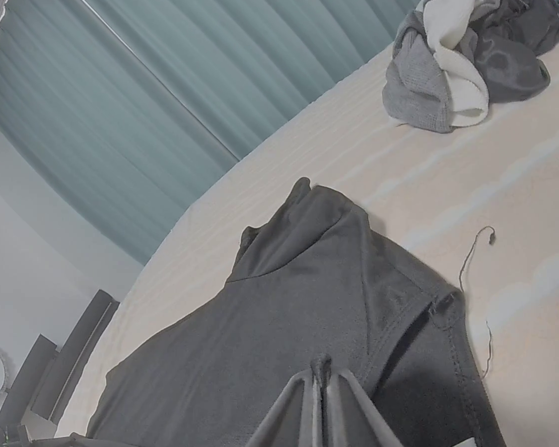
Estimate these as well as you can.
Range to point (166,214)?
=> That's 2091 mm.
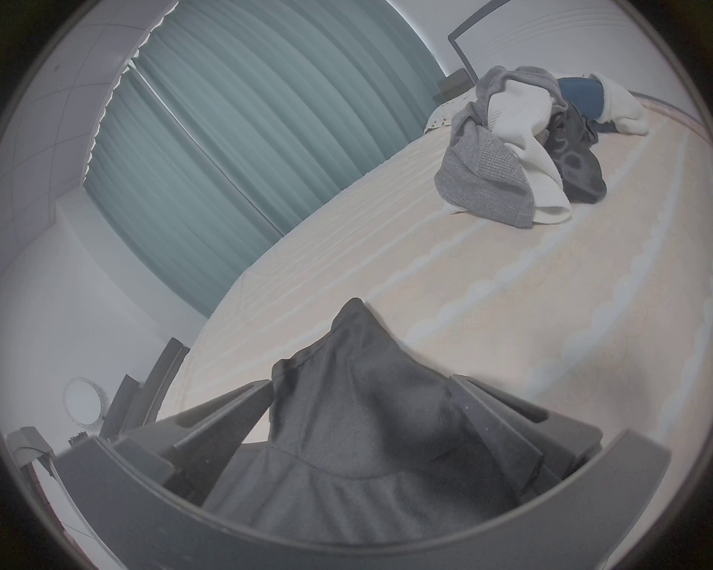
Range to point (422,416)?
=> That's 96 mm.
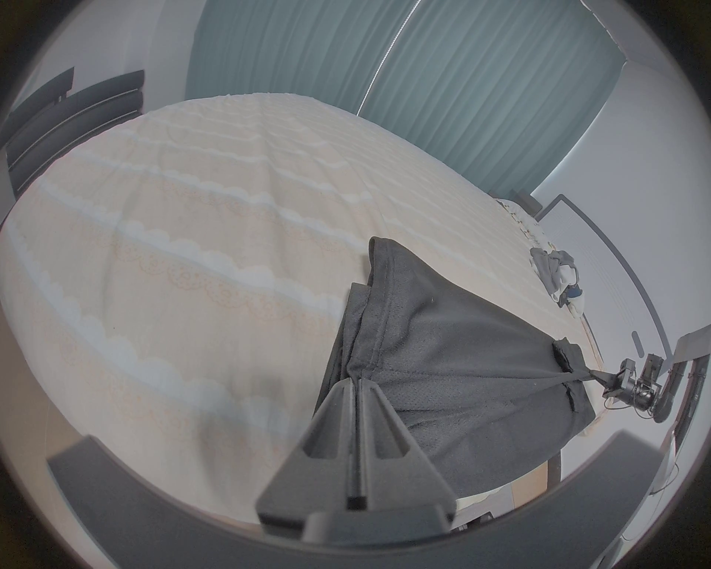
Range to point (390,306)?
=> That's 131 mm.
